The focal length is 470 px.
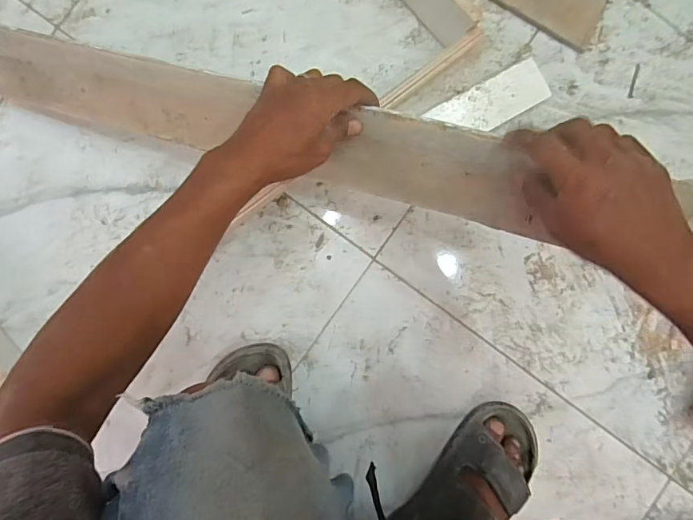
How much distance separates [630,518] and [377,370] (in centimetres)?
39.1

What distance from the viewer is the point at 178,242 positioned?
1.093 feet

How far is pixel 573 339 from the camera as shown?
65.1cm

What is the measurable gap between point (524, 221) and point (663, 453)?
460mm

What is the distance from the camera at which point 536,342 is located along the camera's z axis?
2.120 ft

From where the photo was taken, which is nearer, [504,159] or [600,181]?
[600,181]

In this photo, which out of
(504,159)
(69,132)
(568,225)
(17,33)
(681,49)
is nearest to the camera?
(568,225)

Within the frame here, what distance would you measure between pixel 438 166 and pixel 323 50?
279 mm

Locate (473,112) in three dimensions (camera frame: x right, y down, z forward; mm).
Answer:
(161, -189, 604)

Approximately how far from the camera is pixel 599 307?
64.9 centimetres

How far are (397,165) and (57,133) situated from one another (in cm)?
43.2

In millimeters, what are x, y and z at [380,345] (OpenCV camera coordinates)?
(43, 110, 620)

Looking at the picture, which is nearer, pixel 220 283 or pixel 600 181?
pixel 600 181

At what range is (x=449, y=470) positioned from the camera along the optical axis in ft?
1.976

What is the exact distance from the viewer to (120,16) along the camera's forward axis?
1.845 ft

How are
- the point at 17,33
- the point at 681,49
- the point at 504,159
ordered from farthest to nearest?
the point at 681,49 → the point at 17,33 → the point at 504,159

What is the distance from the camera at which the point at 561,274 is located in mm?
645

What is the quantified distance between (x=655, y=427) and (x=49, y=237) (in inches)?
32.53

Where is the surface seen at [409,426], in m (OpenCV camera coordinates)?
(0.081, 0.217, 0.631)

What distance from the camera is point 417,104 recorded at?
610 millimetres

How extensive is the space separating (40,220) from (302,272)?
13.10 inches

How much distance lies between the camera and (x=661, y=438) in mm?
675
